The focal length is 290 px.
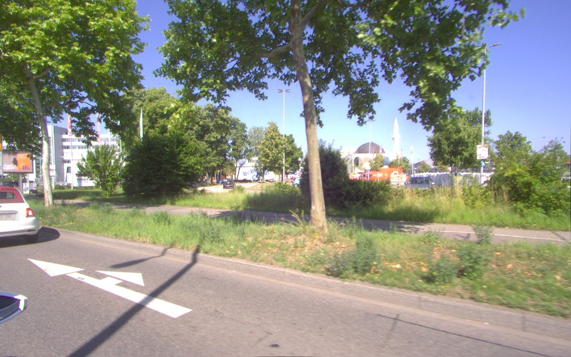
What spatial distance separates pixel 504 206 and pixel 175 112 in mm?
11529

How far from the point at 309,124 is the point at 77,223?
8465 millimetres

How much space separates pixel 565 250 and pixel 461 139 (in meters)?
25.8

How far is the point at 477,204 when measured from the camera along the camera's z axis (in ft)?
36.9

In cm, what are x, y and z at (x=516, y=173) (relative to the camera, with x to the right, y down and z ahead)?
(838, -37, 1062)

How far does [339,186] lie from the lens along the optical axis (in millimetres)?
13845

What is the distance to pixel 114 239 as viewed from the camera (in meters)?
7.42

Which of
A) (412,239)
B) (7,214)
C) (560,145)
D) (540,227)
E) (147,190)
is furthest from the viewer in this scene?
(147,190)

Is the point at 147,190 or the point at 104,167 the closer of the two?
the point at 147,190

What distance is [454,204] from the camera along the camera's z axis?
11049 millimetres

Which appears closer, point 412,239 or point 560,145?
point 412,239

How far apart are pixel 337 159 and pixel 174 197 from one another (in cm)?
1278

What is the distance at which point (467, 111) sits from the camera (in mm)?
5673

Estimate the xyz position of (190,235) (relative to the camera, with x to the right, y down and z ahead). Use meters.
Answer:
(-2.21, 1.14, 6.74)

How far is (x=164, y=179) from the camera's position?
2286 cm

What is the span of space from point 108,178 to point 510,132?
5400 centimetres

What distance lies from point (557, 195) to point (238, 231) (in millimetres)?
10841

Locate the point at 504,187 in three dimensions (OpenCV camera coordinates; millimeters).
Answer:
(8021, 122, 10697)

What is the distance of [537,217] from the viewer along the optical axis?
947cm

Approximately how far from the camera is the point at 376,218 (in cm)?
1172

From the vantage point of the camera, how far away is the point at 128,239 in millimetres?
7182

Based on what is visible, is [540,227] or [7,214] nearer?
[7,214]

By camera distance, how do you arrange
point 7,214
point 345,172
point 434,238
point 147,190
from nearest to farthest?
point 434,238 < point 7,214 < point 345,172 < point 147,190
